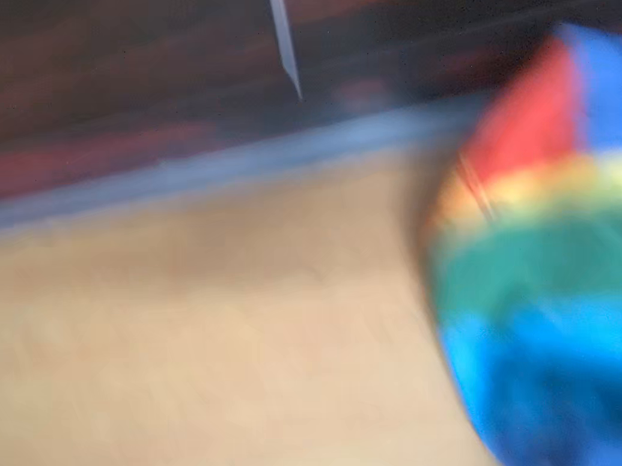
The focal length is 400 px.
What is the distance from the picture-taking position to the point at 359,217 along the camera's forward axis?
25.8cm

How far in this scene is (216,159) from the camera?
27.0cm

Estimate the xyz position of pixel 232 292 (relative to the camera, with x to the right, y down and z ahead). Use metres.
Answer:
(-0.050, 0.035, 0.246)

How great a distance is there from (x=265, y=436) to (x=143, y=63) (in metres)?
0.19

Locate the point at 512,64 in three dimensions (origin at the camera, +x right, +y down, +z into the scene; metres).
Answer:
(0.109, -0.086, 0.256)

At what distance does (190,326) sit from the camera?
240 mm

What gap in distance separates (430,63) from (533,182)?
0.266ft

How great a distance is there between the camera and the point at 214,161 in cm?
27.1

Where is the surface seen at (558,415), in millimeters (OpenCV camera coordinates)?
(118, 84, 206)

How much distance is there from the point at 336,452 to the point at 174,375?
0.338 feet

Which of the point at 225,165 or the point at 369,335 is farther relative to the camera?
the point at 225,165

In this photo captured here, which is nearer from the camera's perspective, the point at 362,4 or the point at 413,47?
the point at 362,4

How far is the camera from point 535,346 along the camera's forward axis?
0.714ft

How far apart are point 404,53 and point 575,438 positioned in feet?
0.64

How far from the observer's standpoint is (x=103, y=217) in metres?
0.27

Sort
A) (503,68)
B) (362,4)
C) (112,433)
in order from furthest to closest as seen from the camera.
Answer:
(503,68), (112,433), (362,4)

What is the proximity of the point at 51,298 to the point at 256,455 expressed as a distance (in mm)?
171

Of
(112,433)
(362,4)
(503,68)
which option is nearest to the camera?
(362,4)

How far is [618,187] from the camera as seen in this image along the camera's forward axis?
0.760ft

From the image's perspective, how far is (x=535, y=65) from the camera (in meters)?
0.26

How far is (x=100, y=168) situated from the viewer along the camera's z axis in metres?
0.25

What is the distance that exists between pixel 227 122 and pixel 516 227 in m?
0.17

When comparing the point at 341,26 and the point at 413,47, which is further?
the point at 413,47
